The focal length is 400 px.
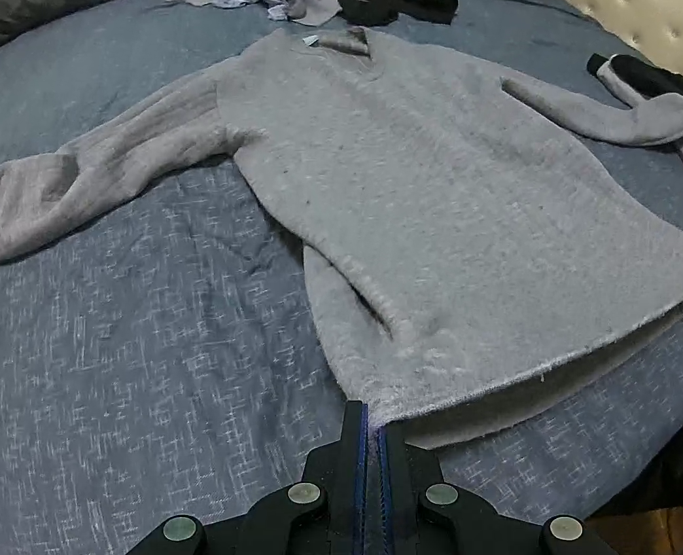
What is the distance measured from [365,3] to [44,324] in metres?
0.766

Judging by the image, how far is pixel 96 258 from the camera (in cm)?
31.8

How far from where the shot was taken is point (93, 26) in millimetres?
595

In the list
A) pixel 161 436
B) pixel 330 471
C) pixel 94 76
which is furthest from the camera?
pixel 94 76

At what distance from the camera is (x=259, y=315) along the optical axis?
1.017ft

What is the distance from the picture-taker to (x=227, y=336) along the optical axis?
0.297m

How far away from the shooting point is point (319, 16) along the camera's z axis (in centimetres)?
64.6

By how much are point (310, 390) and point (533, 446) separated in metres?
0.173

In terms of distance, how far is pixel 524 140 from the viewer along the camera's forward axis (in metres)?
0.447

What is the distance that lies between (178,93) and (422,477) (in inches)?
18.35

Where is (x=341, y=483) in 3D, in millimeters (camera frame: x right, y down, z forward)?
(-1, 46, 82)

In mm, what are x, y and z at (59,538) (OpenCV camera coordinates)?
(-202, 174, 184)

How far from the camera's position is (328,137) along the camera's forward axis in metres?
0.416

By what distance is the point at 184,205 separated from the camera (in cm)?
35.9

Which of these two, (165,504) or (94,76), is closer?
(165,504)

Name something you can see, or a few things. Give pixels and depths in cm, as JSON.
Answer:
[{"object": "fuzzy grey knit sweater", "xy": [420, 201], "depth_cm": 36.7}, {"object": "blue woven bedspread", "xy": [105, 383], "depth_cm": 26.0}]

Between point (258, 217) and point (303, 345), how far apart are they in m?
0.131

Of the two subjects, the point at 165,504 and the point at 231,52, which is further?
the point at 231,52
